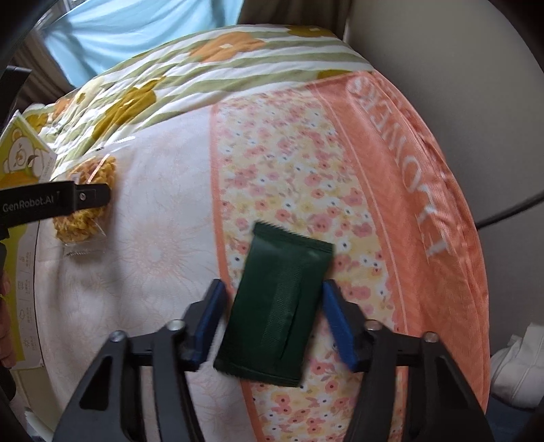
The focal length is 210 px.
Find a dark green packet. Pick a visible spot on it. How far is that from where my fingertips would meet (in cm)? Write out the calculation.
Where the fingertips would meet: pixel (274, 289), depth ≈ 12.9 cm
Dark green packet: pixel (276, 306), depth ≈ 10.7 cm
Forward = object depth - fingertip depth = 10.7 - 12.9 = -2.2 cm
Right of the fingertips ≈ 0.1 cm
Down from the fingertips ≈ 0.4 cm
Distance = √(forward² + right² + down²) = √((-2.2)² + 0.1² + 0.4²) = 2.2 cm
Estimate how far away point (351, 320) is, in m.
0.077
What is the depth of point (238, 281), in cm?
12.3
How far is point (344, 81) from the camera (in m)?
0.177
